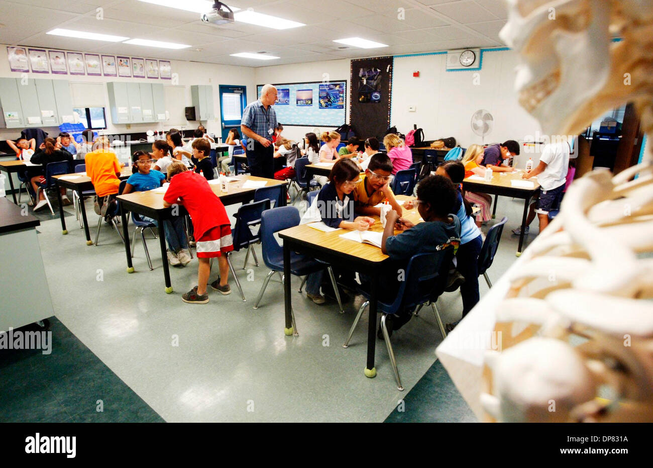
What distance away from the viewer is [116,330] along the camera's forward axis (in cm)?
281

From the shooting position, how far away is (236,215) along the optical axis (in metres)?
3.26

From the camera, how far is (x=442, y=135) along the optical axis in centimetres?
882

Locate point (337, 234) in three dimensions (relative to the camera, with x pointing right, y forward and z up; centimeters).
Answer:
(8, 261, 0)

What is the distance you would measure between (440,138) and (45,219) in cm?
761

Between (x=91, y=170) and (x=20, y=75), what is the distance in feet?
17.6

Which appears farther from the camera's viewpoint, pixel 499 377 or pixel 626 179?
pixel 626 179

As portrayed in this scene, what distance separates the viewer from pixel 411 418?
200cm

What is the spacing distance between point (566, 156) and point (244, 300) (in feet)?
11.8

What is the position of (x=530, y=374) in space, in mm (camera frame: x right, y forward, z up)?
(188, 360, -130)

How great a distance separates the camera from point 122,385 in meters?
2.25

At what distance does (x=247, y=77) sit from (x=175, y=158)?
304 inches

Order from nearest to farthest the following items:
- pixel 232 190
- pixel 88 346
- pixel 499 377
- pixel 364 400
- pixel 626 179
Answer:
1. pixel 499 377
2. pixel 626 179
3. pixel 364 400
4. pixel 88 346
5. pixel 232 190

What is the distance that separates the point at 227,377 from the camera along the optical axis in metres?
2.31

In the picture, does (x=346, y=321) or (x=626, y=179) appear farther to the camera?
(x=346, y=321)

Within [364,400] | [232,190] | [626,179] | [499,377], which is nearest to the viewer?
[499,377]

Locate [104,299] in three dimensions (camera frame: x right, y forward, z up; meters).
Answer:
(-1.86, 3.27, -0.55)

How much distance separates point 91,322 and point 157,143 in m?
2.38

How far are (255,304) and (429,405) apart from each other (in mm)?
1594

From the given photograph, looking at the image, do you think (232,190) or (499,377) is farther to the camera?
(232,190)

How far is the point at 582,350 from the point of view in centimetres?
39

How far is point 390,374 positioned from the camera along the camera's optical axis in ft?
7.66

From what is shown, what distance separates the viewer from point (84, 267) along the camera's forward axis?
3.90m
